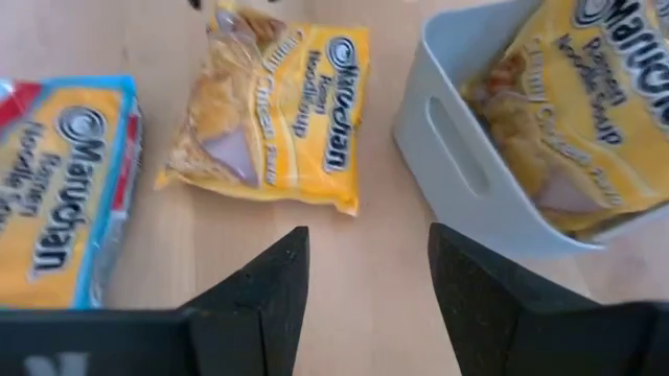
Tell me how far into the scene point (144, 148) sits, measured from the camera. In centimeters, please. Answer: 21.5
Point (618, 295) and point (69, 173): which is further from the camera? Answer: point (618, 295)
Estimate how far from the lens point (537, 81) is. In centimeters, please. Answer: 19.2
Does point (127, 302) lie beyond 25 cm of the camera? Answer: no
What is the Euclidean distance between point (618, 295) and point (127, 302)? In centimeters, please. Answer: 29.4
